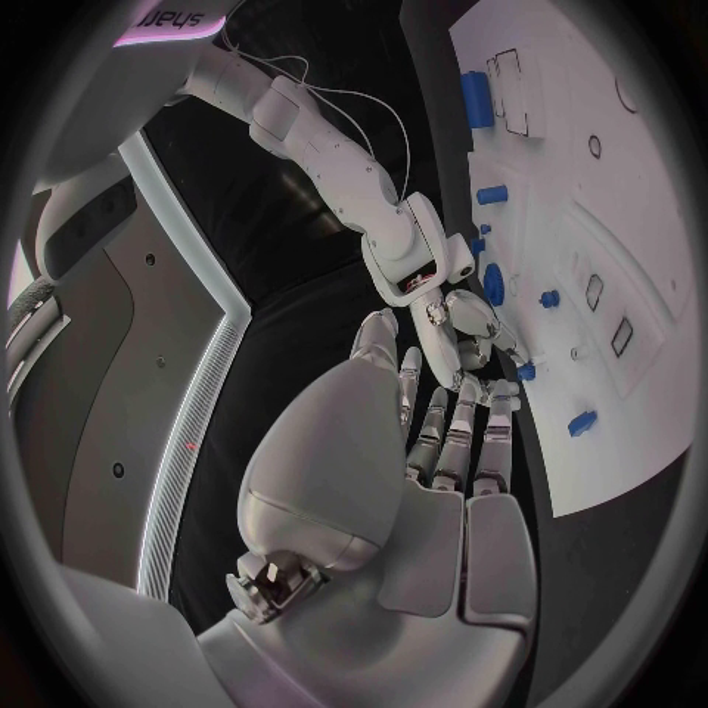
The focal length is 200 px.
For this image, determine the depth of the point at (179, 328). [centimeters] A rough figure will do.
98 cm or so.

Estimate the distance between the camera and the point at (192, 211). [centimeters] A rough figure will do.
It's about 95 cm away.

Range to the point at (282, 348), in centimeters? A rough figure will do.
Somewhere near 107 cm.

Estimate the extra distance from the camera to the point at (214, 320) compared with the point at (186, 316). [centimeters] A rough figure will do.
My estimate is 20 cm.

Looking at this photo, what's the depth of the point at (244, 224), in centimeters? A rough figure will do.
It's 104 cm away.

